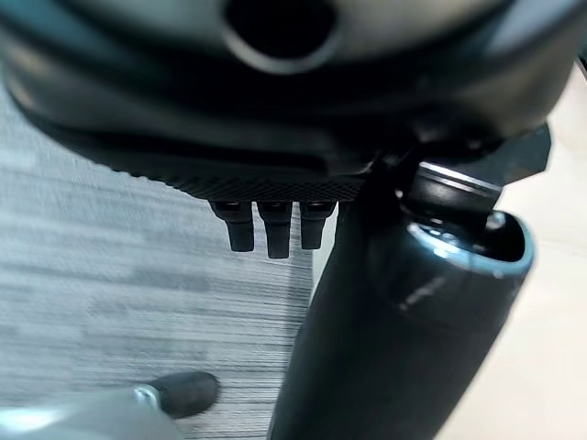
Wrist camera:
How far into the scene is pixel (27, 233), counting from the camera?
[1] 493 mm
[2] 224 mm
1
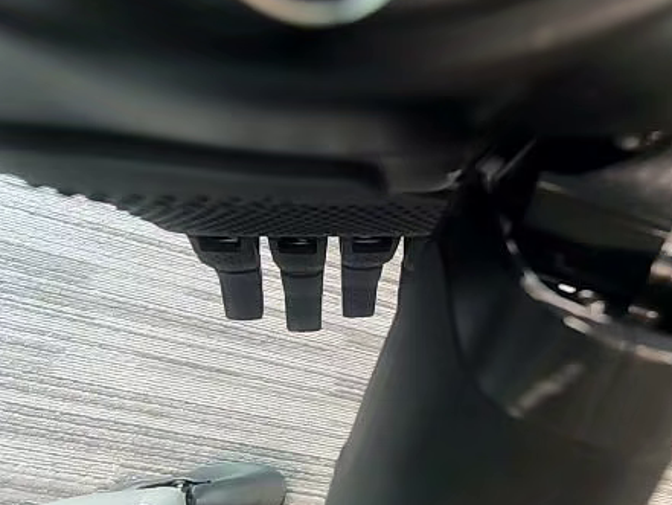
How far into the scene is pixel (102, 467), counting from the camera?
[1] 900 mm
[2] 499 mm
2
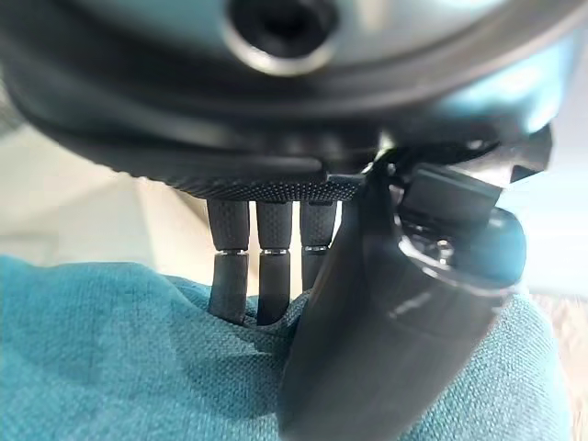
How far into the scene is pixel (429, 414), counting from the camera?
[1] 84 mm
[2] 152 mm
1
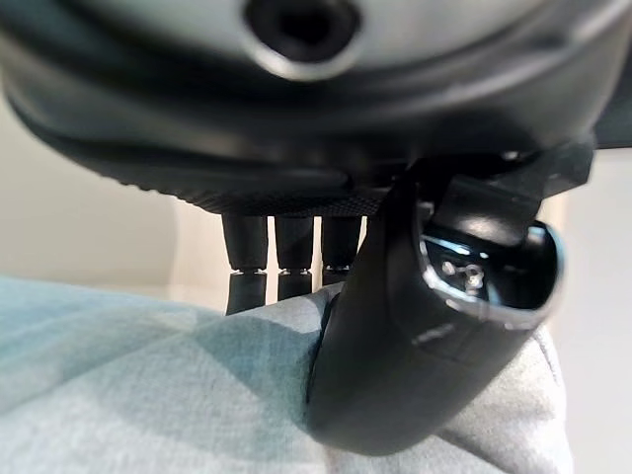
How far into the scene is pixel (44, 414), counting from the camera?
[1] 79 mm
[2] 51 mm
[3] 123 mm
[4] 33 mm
1
